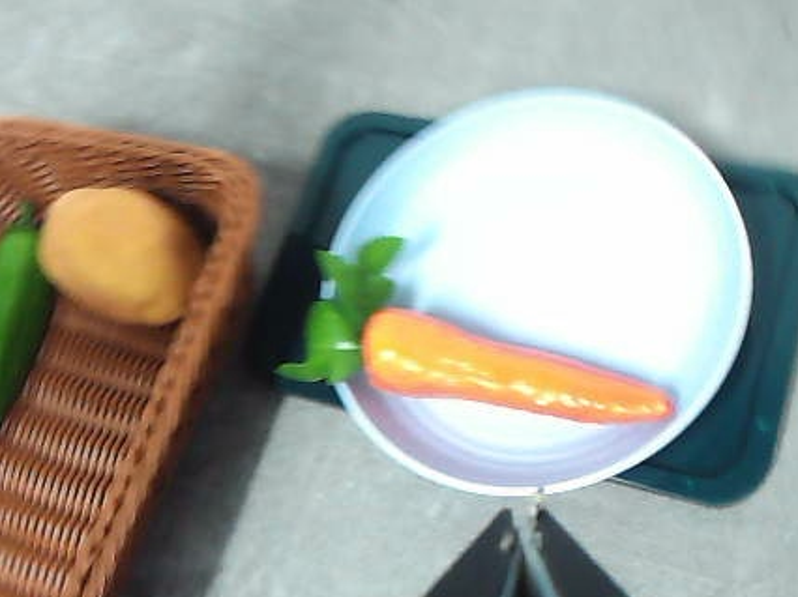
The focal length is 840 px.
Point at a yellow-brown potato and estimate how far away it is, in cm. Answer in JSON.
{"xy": [118, 249], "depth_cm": 38.6}
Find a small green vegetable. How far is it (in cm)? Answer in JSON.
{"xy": [334, 324], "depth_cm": 38.0}
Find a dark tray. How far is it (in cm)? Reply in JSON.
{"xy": [722, 455], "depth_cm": 36.0}
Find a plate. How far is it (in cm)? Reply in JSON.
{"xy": [568, 225], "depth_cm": 40.5}
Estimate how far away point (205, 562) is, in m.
0.409
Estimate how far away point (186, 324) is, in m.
0.375
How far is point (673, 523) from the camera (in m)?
0.362
